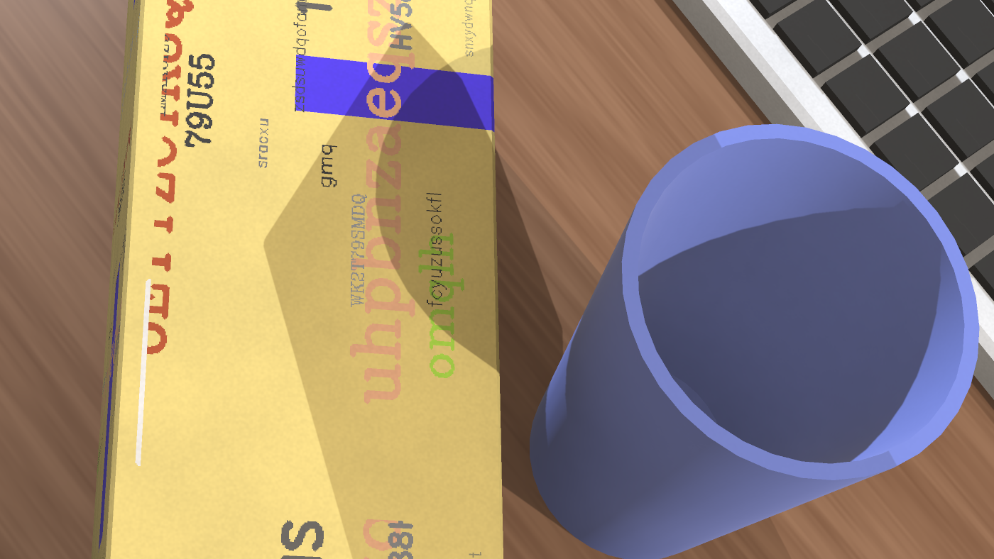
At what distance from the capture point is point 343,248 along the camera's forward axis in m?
0.359

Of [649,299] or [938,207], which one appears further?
[938,207]

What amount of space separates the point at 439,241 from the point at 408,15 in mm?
50

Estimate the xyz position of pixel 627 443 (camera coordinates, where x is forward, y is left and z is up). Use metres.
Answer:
(0.353, -0.025, -0.031)

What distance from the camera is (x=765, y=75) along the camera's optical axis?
1.512 feet

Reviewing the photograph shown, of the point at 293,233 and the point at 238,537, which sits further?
the point at 293,233

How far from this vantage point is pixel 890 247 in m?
0.362

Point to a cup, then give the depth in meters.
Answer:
[760,338], 0.405 meters

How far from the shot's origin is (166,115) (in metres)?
0.361

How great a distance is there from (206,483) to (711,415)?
0.140m

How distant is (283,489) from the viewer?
1.110 ft

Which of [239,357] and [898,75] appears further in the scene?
[898,75]

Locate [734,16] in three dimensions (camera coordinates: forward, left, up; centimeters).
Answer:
(46.3, -5.9, 6.5)

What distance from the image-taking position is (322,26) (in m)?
0.377

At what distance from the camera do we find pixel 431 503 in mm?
344

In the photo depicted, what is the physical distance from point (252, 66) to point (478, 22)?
49 millimetres

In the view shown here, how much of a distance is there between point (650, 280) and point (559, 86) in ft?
0.275

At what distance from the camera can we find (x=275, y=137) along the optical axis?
365 mm
